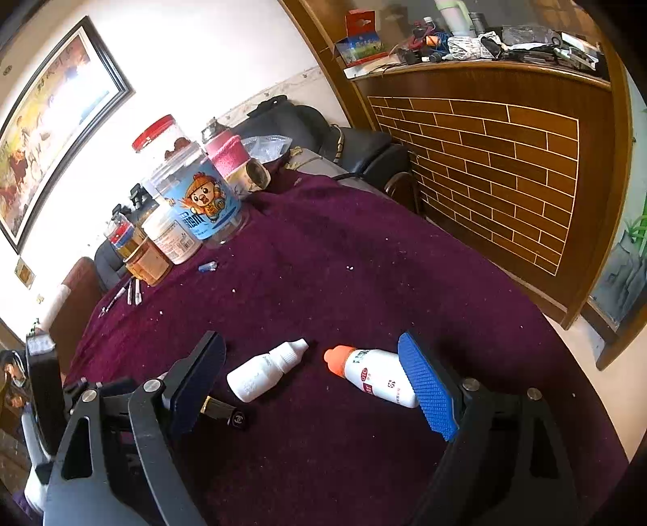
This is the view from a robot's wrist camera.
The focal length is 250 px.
Q: What's the z-distance of the white dropper bottle at (x=265, y=370) from the camera, in mm? Tell me briefly.
A: I'd say 160 millimeters.
Q: which is deeper point (x=275, y=445) or point (x=214, y=319)
Tell me briefly.
A: Looks like point (x=214, y=319).
Q: Estimate the camera's range to point (x=206, y=95). [mm] Tell me briefly.
A: Looks like 1179 millimeters.
